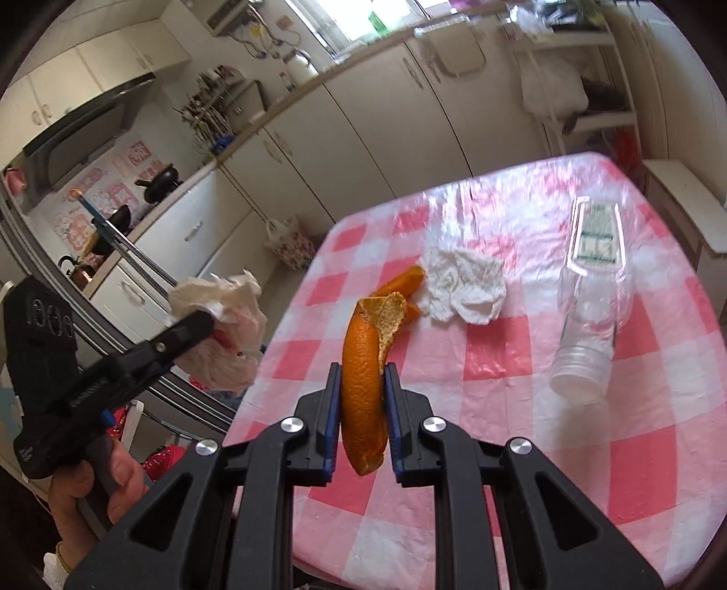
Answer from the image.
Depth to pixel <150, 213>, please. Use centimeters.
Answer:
89.0 cm
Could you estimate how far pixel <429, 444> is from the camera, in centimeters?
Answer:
7.2 cm
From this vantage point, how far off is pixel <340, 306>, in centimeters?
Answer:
34.5 cm
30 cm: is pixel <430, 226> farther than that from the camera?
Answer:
yes
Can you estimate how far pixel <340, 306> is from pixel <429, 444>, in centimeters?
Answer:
27.9 cm
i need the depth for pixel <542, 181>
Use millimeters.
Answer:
293 mm
